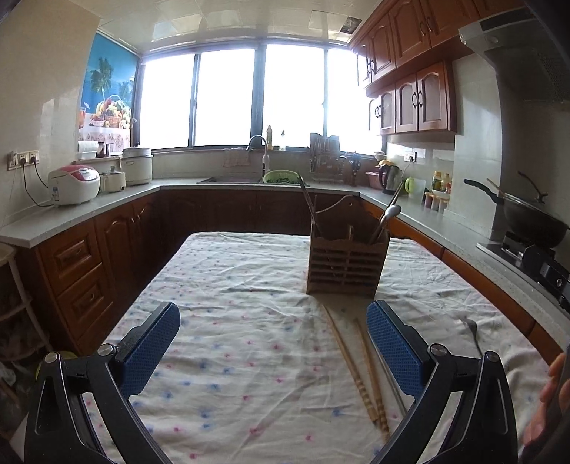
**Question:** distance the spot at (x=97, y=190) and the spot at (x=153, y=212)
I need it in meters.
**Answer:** Approximately 0.47 m.

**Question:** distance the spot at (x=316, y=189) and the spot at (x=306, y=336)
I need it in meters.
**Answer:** Approximately 1.29 m.

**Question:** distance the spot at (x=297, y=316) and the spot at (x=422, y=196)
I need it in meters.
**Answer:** Approximately 1.40 m.

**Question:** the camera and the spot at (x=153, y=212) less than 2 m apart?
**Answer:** Yes.

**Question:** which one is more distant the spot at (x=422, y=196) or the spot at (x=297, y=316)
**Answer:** the spot at (x=422, y=196)

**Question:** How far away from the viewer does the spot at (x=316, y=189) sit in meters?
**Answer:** I'd say 1.52 m.

